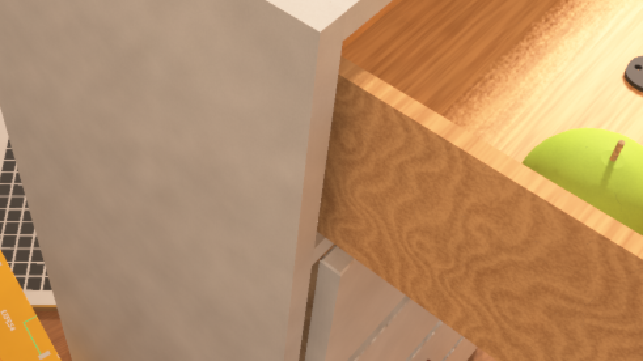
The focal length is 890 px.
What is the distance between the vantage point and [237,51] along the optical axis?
1.017 ft

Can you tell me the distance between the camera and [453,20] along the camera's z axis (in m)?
0.486

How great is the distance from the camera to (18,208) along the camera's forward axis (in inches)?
41.28

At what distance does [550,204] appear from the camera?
0.955 ft

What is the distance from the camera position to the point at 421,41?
473 millimetres

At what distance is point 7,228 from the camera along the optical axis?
1029 mm

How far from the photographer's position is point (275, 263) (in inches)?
15.37
